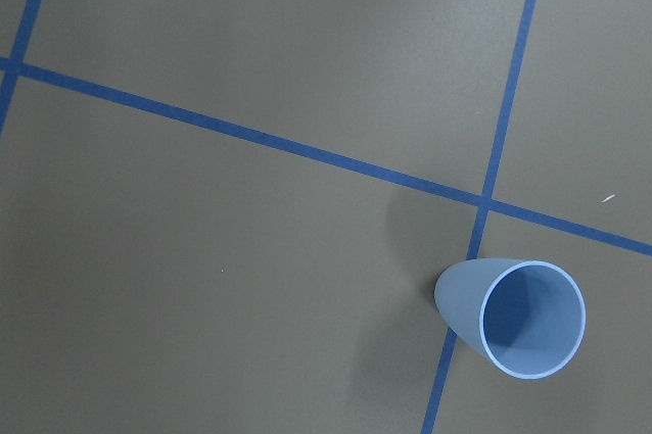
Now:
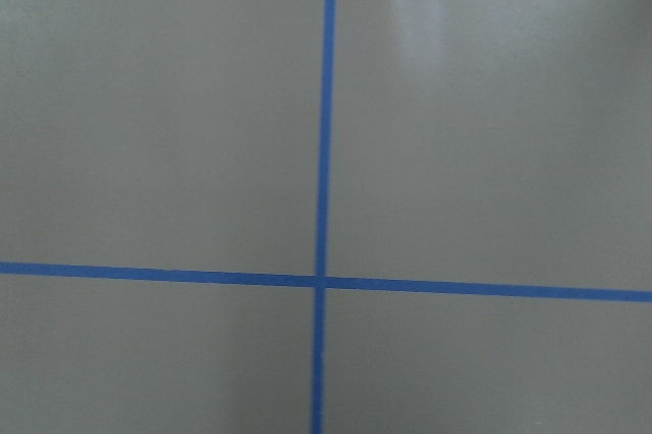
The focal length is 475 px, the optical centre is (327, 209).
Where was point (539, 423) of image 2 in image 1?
[228, 272]
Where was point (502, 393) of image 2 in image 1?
[196, 233]
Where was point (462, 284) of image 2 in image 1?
[181, 109]
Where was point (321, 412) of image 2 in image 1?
out of view
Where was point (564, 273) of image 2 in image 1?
[296, 125]
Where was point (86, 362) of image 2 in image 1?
out of view
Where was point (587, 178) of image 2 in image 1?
[347, 34]
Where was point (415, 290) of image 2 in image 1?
[125, 102]
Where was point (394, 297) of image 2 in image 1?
[99, 104]
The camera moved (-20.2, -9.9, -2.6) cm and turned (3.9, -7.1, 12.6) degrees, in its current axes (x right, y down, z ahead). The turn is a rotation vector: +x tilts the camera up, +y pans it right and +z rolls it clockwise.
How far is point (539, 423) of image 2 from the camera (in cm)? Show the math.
In image 1: (228, 272)
Lens distortion: small
Without the rotation = (228, 272) rotated by (-3.9, 7.1, -12.6) degrees = (306, 317)
Shift in x = 306 − 539 = -233 px
Pixels from centre = 306 − 327 = -21 px
Depth = (focal length × move right − pixels from centre × move ahead) ÷ shift = (475 × (-20.2) − (-21) × (-2.6)) ÷ (-233) = (-9595 − 54.6) ÷ (-233) = -9649.6 ÷ (-233) = 41.4 cm
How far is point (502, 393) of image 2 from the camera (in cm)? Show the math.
In image 1: (196, 233)
Lens distortion: small
Without the rotation = (196, 233) rotated by (-3.9, 7.1, -12.6) degrees = (268, 286)
Shift in x = 268 − 502 = -234 px
Pixels from centre = 268 − 327 = -59 px
Depth = (focal length × move right − pixels from centre × move ahead) ÷ shift = (475 × (-20.2) − (-59) × (-2.6)) ÷ (-234) = (-9595 − 153.4) ÷ (-234) = -9748.4 ÷ (-234) = 41.7 cm
